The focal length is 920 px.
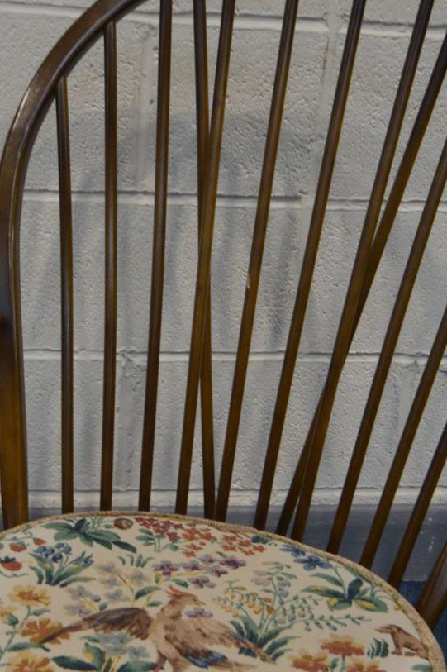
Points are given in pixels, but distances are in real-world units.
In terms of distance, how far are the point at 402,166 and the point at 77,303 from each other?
1.62 ft

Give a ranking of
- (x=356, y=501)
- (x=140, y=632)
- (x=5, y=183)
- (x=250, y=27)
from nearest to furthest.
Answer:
(x=140, y=632) → (x=5, y=183) → (x=250, y=27) → (x=356, y=501)

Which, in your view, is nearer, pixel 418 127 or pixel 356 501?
pixel 418 127

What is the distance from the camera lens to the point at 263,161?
1095 mm

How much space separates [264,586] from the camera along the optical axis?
0.80 m

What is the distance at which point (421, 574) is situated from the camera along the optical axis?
4.93 feet

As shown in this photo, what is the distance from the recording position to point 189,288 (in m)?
1.25

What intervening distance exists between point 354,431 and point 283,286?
259 mm

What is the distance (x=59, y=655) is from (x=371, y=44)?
2.73 ft

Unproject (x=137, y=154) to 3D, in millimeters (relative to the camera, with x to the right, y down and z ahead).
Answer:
(-109, -224, 1187)

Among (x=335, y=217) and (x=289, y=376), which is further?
(x=335, y=217)

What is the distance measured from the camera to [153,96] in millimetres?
1160

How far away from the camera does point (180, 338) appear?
1.28 meters

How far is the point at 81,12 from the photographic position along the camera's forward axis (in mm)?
1141

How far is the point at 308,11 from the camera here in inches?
45.7

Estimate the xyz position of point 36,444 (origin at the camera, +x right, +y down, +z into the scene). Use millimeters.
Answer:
(-272, 158, 1315)

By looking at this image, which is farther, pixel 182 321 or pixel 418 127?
pixel 182 321

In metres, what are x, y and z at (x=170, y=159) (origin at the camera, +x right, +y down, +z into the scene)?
(-0.07, -0.22, 1.19)

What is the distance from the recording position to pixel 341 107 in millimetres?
935

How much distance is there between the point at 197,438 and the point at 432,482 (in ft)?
1.52

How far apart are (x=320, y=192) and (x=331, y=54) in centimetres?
31

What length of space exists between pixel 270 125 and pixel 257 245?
12 centimetres

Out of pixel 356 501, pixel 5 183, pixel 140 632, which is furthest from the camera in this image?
pixel 356 501
